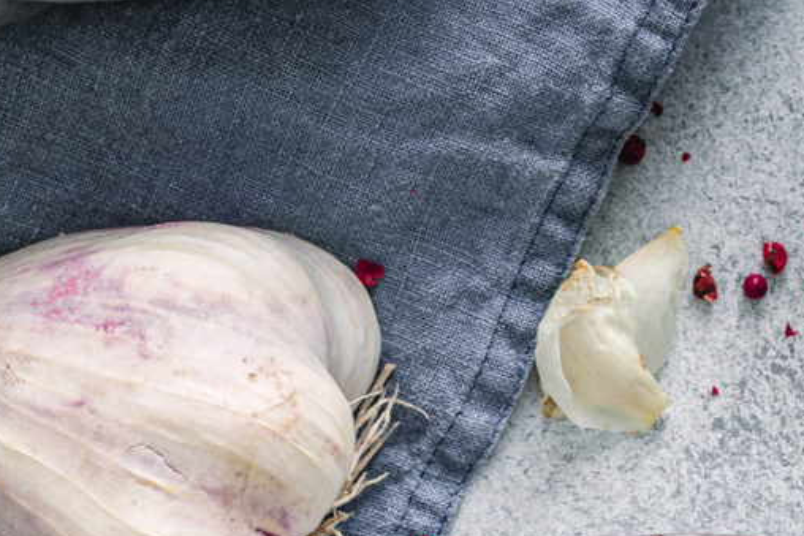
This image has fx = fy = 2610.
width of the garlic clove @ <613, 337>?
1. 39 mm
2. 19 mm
2

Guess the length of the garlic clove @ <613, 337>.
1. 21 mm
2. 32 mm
2

